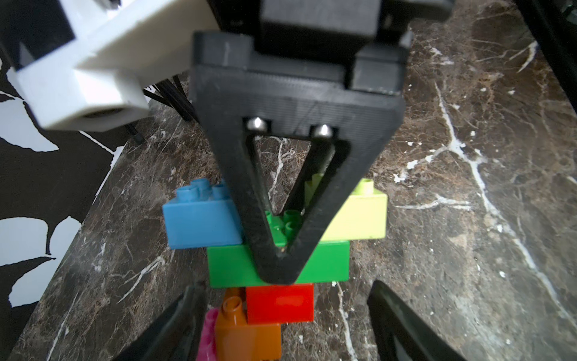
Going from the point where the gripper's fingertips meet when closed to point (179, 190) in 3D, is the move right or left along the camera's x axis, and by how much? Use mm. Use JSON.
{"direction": "left", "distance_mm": 44}

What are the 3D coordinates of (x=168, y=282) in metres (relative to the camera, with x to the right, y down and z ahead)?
(-0.156, 0.136, 0.274)

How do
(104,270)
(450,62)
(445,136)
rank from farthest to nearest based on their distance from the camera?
(104,270) → (450,62) → (445,136)

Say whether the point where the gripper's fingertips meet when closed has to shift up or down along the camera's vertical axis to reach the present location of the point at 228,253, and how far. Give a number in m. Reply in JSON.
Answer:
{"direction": "up", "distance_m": 0.019}

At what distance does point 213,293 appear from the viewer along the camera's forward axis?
0.817 ft

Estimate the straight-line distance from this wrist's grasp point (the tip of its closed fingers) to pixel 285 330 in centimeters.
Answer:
15.3

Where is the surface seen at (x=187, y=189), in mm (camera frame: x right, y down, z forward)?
(-41, 6, 86)

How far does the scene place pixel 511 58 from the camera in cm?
26.8

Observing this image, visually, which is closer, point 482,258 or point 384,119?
point 384,119

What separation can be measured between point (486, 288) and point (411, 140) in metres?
0.159

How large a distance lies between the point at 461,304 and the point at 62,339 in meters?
0.493

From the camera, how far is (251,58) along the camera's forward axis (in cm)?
5.4

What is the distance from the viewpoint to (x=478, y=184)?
21.6cm

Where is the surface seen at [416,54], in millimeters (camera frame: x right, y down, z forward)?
(210, -177, 318)

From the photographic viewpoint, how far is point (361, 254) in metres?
0.220

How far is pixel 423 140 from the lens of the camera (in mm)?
255

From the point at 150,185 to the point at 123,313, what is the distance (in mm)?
186

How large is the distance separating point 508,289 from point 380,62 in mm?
237

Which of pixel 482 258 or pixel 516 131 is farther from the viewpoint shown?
pixel 516 131

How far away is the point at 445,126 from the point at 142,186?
19.10 inches

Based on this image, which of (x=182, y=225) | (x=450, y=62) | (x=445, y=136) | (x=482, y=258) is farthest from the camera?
(x=450, y=62)

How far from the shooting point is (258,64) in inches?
2.14

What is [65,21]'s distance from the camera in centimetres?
6.7

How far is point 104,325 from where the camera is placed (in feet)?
0.899

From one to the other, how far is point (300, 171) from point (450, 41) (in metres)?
0.365

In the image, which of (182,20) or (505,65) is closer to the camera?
(182,20)

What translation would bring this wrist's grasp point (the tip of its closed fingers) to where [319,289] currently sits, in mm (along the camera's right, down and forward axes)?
(38, 65, 122)
